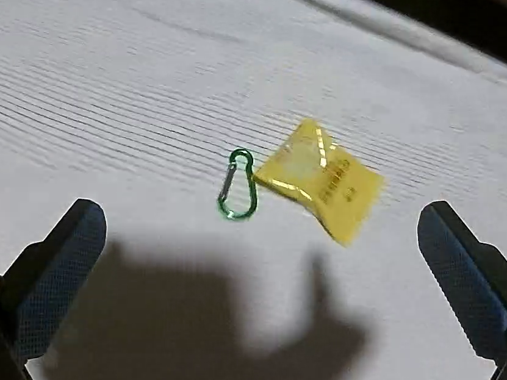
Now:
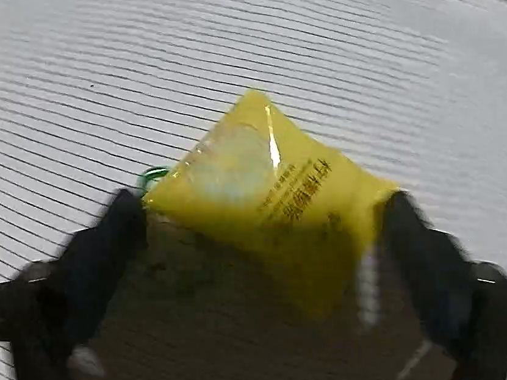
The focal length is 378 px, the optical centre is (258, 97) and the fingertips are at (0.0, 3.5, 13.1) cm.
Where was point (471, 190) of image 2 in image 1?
[425, 186]
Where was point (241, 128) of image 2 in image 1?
[305, 139]
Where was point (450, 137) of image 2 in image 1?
[415, 155]
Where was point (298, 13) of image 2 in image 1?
[325, 67]
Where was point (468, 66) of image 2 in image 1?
[433, 112]
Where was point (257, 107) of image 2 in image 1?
[312, 128]
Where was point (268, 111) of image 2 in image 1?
[319, 132]
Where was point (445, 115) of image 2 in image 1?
[414, 141]
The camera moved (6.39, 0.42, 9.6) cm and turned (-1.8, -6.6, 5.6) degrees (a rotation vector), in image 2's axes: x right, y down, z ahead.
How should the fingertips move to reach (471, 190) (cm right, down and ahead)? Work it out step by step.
In image 1: (425, 186)
Lens distortion: significant, but it mostly cancels in the depth
Without the rotation = (425, 186) rotated by (1.8, 6.6, -5.6) degrees = (487, 159)
Disparity in y = 159 - 190 = -31 px
Pixels from centre = 159 - 97 = 62 px
Depth = (focal length * move down - pixels from centre * move ahead) / disparity = (378 * 0.42 - 62 * 9.6) / (-31) = (158.76 - 595.2) / (-31) = -436.44 / (-31) = 14.1 cm
Right of the camera: about 9.2 cm
Down from the camera: about 4.0 cm
Offset = (right, down, depth) - fingertips = (9.2, 4.0, 14.1) - (0.0, 3.5, 13.1) = (9.2, 0.5, 1.0) cm
Is that point where the fingertips would close? no
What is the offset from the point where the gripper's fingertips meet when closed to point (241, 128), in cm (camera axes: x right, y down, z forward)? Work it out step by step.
In image 1: (305, 139)
Lens distortion: small
Without the rotation = (305, 139) rotated by (1.8, 6.6, -5.6) degrees = (353, 121)
Disparity in x = 353 - 241 = 112 px
Pixels from centre = 353 - 258 = 95 px
Depth = (focal length * move right - pixels from centre * move ahead) / disparity = (378 * 6.39 - 95 * 9.6) / 112 = (2415.42 - 912) / 112 = 1503.42 / 112 = 13.4 cm
Right of the camera = (x - centre x) * depth / focal length = (241 - 258) * 13.4 / 378 = -0.6 cm
Down from the camera = (y - centre y) * depth / focal length = (128 - 97) * 13.4 / 378 = 1.1 cm
Offset = (right, down, depth) - fingertips = (-0.6, 1.1, 13.4) - (0.0, 3.5, 13.1) = (-0.6, -2.4, 0.3) cm
Is that point where the fingertips would close? no
